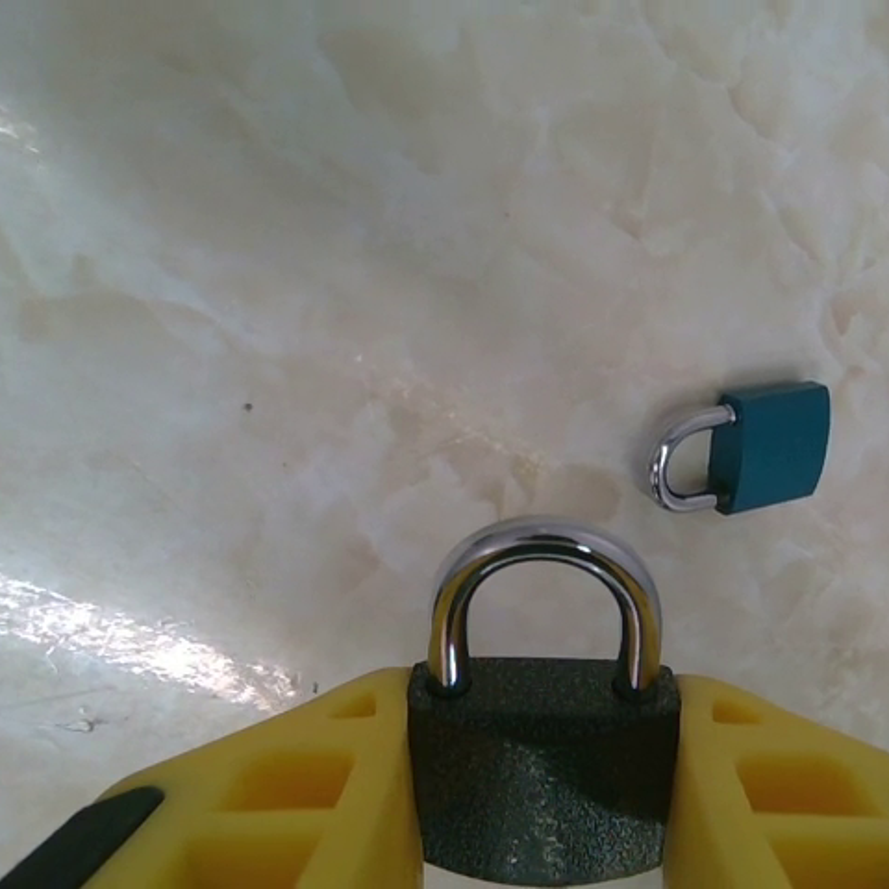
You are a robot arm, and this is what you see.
Q: When painting this scene from back to front, would the silver shackle seen at 536,538 be painted before the small blue padlock seen at 769,430?
Options: yes | no
A: no
Q: Which side of the small blue padlock seen at 769,430, right or left from the camera's view, can a gripper come in from sideways with no risk of bumping the dark padlock seen at 543,758?
Options: right | left
A: right
Q: If a depth cutoff kept only the closer of the small blue padlock seen at 769,430 and the dark padlock seen at 543,758, would the small blue padlock seen at 769,430 be kept?
Options: no | yes
A: no
Q: Would the left-right distance between the dark padlock seen at 543,758 and the small blue padlock seen at 769,430 start shrinking if the dark padlock seen at 543,758 rolled toward the left of the picture?
Options: no | yes
A: no
